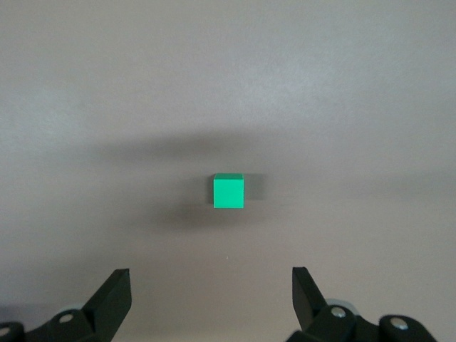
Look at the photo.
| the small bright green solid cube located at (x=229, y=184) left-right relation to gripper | Right |
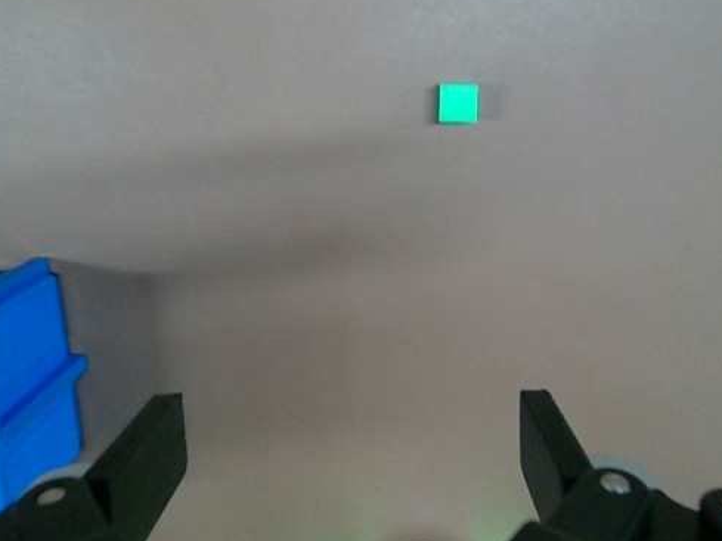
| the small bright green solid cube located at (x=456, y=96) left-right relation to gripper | Right |
